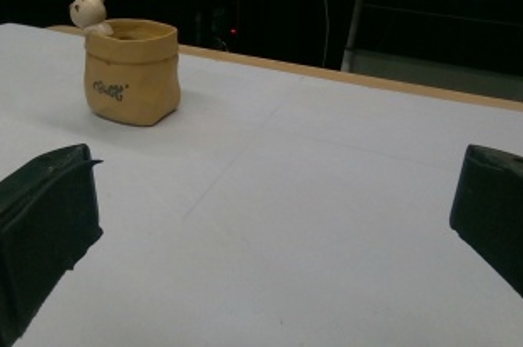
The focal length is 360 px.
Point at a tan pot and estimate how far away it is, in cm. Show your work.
Pixel: (132, 72)
Opposite edges: (86, 71), (176, 71)
Size in the image = 176 - 86 = 90 px
Physical size ~ 7.6 cm
Depth = focal length * physical size / size in the image = 360 * 7.6 / 90 = 30.4 cm
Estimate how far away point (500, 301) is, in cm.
18.2
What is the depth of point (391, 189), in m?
0.258
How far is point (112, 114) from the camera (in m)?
0.319
